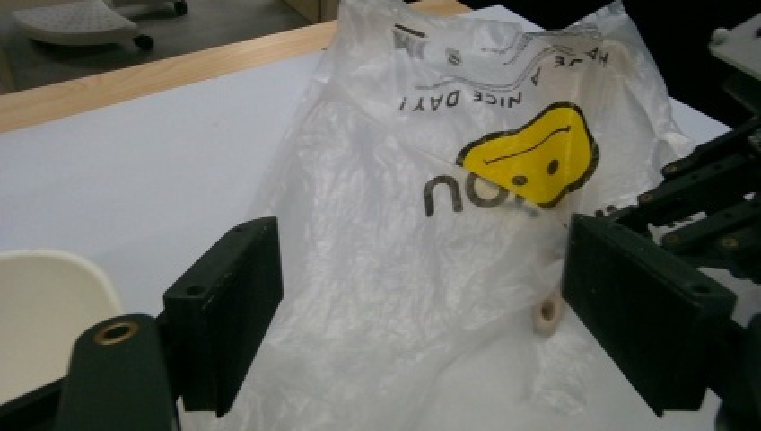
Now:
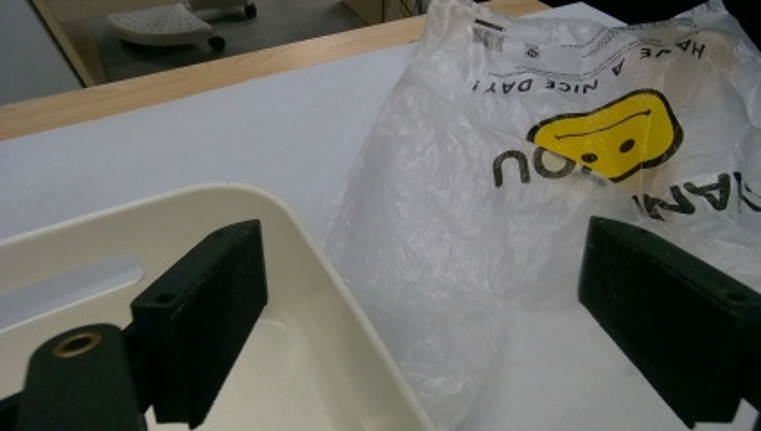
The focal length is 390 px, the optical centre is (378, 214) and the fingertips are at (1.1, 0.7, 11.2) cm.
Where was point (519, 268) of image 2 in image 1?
[451, 309]
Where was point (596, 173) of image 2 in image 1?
[529, 202]
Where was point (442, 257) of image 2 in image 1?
[367, 300]
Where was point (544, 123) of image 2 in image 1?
[473, 144]
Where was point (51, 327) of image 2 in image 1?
out of view
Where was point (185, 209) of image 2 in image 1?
out of view
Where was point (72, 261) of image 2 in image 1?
out of view
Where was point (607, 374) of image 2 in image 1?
[532, 418]
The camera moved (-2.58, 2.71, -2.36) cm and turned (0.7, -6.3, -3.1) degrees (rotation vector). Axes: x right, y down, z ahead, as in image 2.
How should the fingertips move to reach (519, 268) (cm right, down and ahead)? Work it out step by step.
Match in image 1: (451, 309)
Lens distortion: small
With the camera's turn undone = (451, 309) rotated by (-0.7, 6.3, 3.1) degrees = (491, 322)
Parallax in y = 322 − 268 = 54 px
Pixels from centre = 322 − 214 = 108 px
Depth = (focal length × move down − pixels from centre × move ahead) ÷ parallax = (390 × 2.71 − 108 × (-2.36)) ÷ 54 = (1056.9 − (-254.88)) ÷ 54 = 1311.78 ÷ 54 = 24.3 cm
Right of the camera = (x − centre x) × depth ÷ focal length = (519 − 378) × 24.3 ÷ 390 = 8.8 cm
Down from the camera = (y − centre y) × depth ÷ focal length = (268 − 214) × 24.3 ÷ 390 = 3.4 cm
Offset = (right, down, depth) − fingertips = (8.8, 3.4, 24.3) − (1.1, 0.7, 11.2) = (7.7, 2.7, 13.1) cm
If I closed now, would that point be between the fingertips? no
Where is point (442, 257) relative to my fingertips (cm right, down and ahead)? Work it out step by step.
Match in image 1: (367, 300)
Lens distortion: small
With the camera's turn undone = (367, 300) rotated by (-0.7, 6.3, 3.1) degrees = (405, 306)
Parallax in y = 306 − 257 = 49 px
Pixels from centre = 306 − 214 = 92 px
Depth = (focal length × move down − pixels from centre × move ahead) ÷ parallax = (390 × 2.71 − 92 × (-2.36)) ÷ 49 = (1056.9 − (-217.12)) ÷ 49 = 1274.02 ÷ 49 = 26.0 cm
Right of the camera = (x − centre x) × depth ÷ focal length = (442 − 378) × 26.0 ÷ 390 = 4.3 cm
Down from the camera = (y − centre y) × depth ÷ focal length = (257 − 214) × 26.0 ÷ 390 = 2.9 cm
Offset = (right, down, depth) − fingertips = (4.3, 2.9, 26.0) − (1.1, 0.7, 11.2) = (3.2, 2.2, 14.8) cm
If I closed now, would that point be between the fingertips? no
